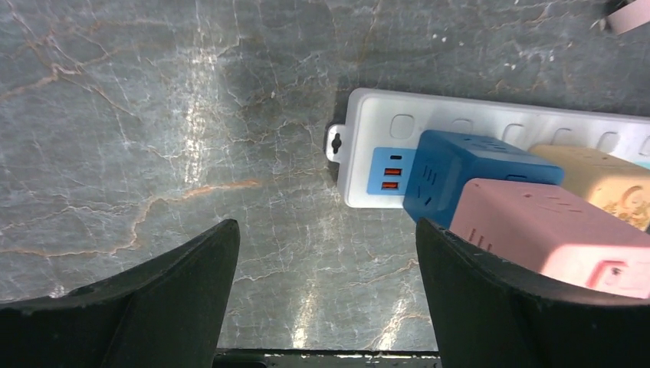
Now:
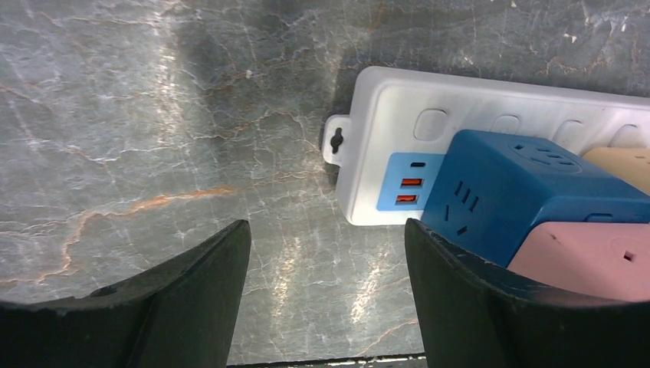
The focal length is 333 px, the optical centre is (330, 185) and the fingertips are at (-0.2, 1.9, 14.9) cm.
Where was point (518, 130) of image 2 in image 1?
[471, 131]
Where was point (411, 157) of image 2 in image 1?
[390, 151]
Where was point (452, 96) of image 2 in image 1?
[417, 105]
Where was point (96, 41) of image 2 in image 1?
[175, 74]
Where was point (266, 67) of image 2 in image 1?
[285, 90]
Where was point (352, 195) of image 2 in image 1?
[347, 182]
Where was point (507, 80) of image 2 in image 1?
[464, 97]
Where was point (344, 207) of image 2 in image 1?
[343, 193]
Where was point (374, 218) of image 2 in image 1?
[366, 201]
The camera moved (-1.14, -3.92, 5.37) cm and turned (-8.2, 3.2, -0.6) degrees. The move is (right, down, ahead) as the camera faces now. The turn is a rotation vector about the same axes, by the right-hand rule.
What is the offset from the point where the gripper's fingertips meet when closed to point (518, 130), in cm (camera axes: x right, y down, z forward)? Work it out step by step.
In image 1: (471, 131)
Lens distortion: small
Corrected for the turn = (471, 131) rotated by (8.2, -3.2, 0.6) degrees = (455, 84)
Parallax in x = 455 - 518 = -63 px
Pixels from centre = 455 - 330 = 125 px
Depth = (focal length * move right - pixels from centre * move ahead) / parallax = (333 * (-1.14) - 125 * 5.37) / (-63) = (-379.62 - 671.25) / (-63) = -1050.87 / (-63) = 16.7 cm
Right of the camera = (x - centre x) * depth / focal length = (518 - 330) * 16.7 / 333 = 9.4 cm
Down from the camera = (y - centre y) * depth / focal length = (130 - 185) * 16.7 / 333 = -2.8 cm
From the fingertips = (right, down, depth) - fingertips = (9.4, -2.8, 16.7) - (-0.2, 1.9, 14.9) = (9.6, -4.7, 1.8) cm
Between the fingers? no
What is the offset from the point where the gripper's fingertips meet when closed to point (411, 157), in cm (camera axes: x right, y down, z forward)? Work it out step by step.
In image 1: (390, 151)
Lens distortion: small
Corrected for the turn = (390, 151) rotated by (8.2, -3.2, 0.6) degrees = (373, 103)
Parallax in y = 103 - 157 = -54 px
Pixels from centre = 103 - 185 = -82 px
Depth = (focal length * move down - pixels from centre * move ahead) / parallax = (333 * (-3.92) - (-82) * 5.37) / (-54) = (-1305.36 - (-440.34)) / (-54) = -865.02 / (-54) = 16.0 cm
Right of the camera = (x - centre x) * depth / focal length = (411 - 330) * 16.0 / 333 = 3.9 cm
Down from the camera = (y - centre y) * depth / focal length = (157 - 185) * 16.0 / 333 = -1.3 cm
From the fingertips = (right, down, depth) - fingertips = (3.9, -1.3, 16.0) - (-0.2, 1.9, 14.9) = (4.1, -3.2, 1.1) cm
Between the fingers? no
